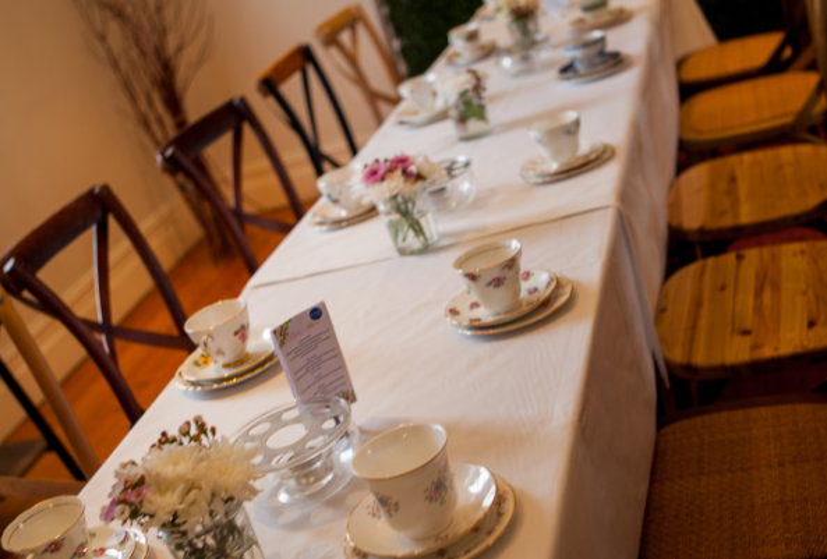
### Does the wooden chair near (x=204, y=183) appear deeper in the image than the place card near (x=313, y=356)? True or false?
True

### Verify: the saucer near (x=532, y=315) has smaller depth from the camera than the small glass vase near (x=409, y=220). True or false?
True

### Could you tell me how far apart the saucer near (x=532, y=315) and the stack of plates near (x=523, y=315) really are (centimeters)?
Roughly 1.0 cm.

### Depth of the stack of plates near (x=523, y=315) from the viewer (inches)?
The camera is 53.7 in from the stack of plates near (x=523, y=315).

